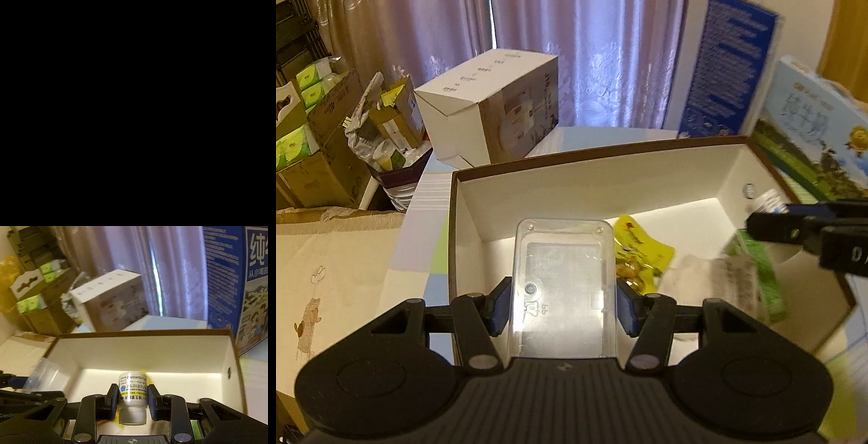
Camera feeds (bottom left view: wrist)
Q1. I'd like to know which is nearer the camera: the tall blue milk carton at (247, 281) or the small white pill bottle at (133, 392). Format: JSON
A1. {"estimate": "small white pill bottle"}

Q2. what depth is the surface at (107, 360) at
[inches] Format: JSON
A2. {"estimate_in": 14.2}

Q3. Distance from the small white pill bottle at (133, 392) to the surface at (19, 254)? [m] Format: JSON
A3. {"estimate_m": 1.701}

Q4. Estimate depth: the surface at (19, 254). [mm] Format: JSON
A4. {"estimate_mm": 1187}

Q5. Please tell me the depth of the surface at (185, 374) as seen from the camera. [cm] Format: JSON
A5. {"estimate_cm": 33.2}

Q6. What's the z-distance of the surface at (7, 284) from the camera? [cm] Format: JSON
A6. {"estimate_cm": 104.3}

